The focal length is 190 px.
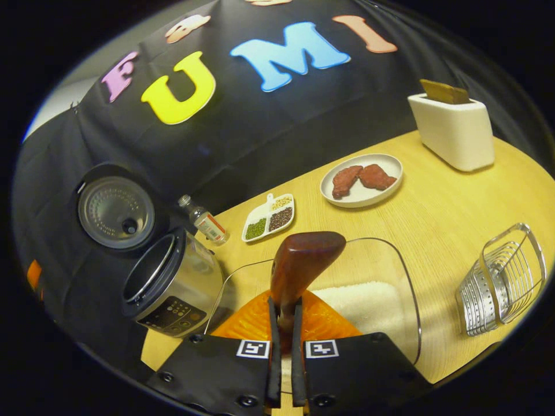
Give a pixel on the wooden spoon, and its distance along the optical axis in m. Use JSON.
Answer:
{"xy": [301, 267], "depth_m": 0.081}

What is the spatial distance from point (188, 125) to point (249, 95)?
29.5 centimetres

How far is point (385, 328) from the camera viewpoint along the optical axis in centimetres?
14.8

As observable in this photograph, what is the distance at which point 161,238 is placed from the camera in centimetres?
38.3

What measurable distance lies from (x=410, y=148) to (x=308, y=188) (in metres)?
0.372

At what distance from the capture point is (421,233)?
0.227 m

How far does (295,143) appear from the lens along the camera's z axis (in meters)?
0.697

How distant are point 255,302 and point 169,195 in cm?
94.6

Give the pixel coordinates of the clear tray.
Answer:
(377, 255)

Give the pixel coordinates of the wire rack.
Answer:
[501,281]

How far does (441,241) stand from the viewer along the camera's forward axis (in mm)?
190

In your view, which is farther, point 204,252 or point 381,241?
point 204,252

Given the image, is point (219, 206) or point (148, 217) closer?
point (148, 217)

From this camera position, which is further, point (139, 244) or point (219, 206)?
point (219, 206)

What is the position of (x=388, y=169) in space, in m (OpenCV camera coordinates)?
(0.279, -0.113, 0.397)

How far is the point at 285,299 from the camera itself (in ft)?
0.319

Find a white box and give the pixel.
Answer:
(452, 136)

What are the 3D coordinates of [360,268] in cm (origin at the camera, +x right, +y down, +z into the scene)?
(12.8, 10.8, 25.1)

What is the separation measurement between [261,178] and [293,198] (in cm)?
28.8

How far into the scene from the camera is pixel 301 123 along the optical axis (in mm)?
644

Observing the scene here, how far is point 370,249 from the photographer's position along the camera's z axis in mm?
271
